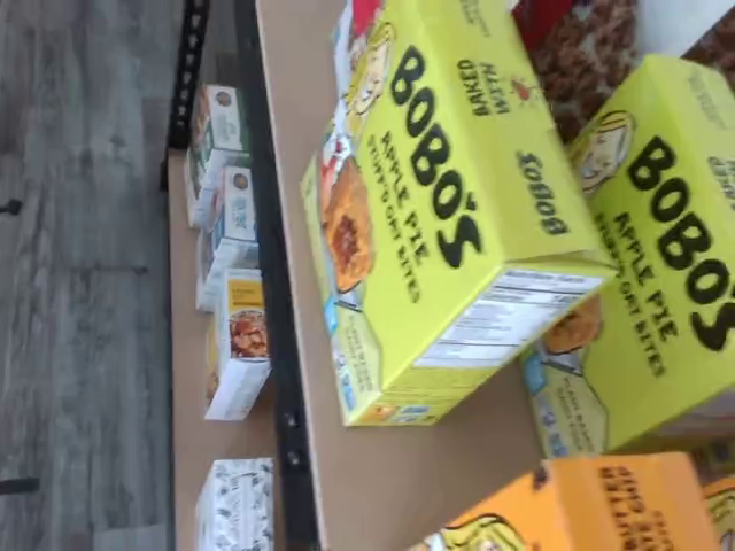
Which has more distance from the camera: the orange box at (x=596, y=505) or point (x=217, y=436)?
Point (x=217, y=436) is further.
Please tell me the depth of point (x=666, y=198) as seen from the camera. (in centimetres)
Depth: 29.6 cm.
Tell me the distance from the camera to point (x=215, y=284). (in centimetres)
Roughly 100.7 cm from the viewpoint.
Could you estimate how far point (x=70, y=517) is from the camera? (in centimetres)
93.6 cm.
Point (x=118, y=463) and point (x=487, y=335): which of them is farther from the lens?
I think point (x=118, y=463).
How far away from the viewer does point (x=601, y=188) sit? (in centimetres)
Point (x=601, y=188) sits about 33.6 cm away.
